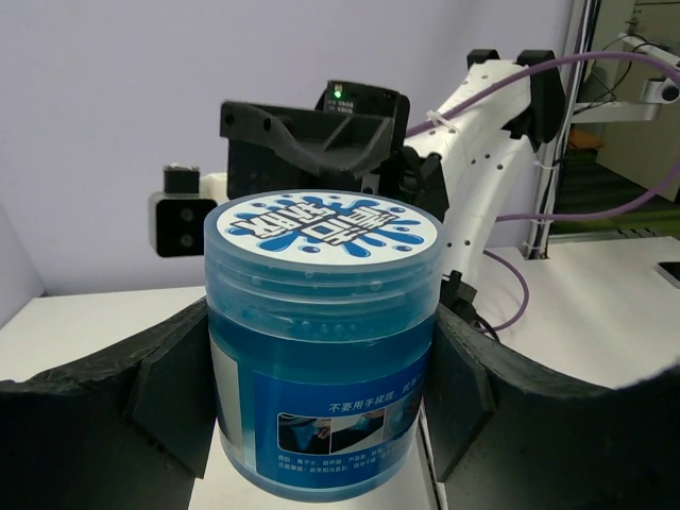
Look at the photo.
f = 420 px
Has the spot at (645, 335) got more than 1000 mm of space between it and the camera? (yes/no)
No

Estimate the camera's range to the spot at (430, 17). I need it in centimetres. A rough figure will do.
Approx. 64 cm

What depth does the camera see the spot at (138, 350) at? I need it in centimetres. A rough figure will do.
Approx. 9 cm

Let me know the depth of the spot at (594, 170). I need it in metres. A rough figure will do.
Approx. 3.29 m

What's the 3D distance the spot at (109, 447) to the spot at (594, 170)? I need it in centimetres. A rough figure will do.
Approx. 389 cm

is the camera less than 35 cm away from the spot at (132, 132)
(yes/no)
No

